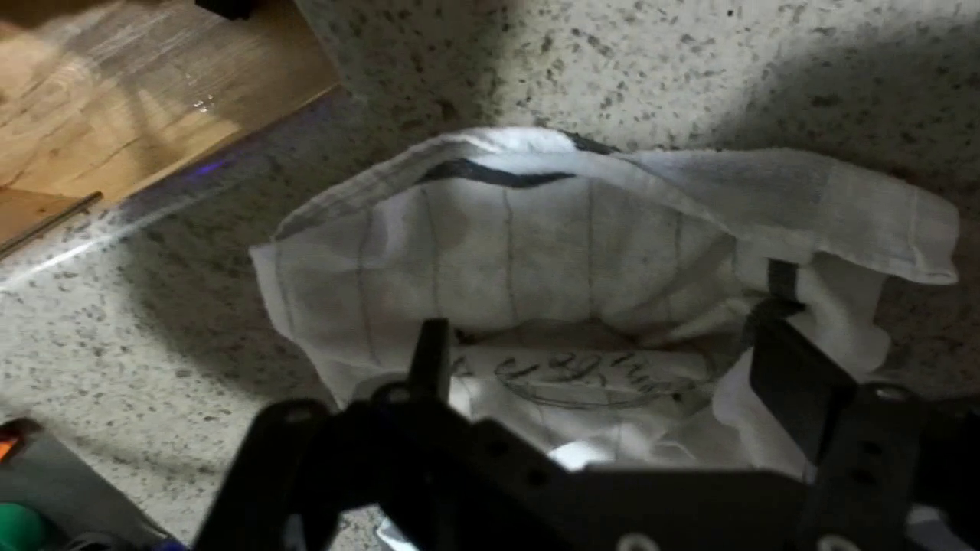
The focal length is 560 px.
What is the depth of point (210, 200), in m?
0.28
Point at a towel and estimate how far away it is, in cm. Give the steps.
Location: (603, 261)
Edge pixels: (256, 272), (873, 324)
Size in pixels = √((873 - 256)² + (324 - 272)²) = 619 px
True size ≈ 26.7 cm
Depth = focal length · true size / size in pixels = 560 · 26.7 / 619 = 24.2 cm
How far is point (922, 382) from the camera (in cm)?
28.9
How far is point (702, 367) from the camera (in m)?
0.26
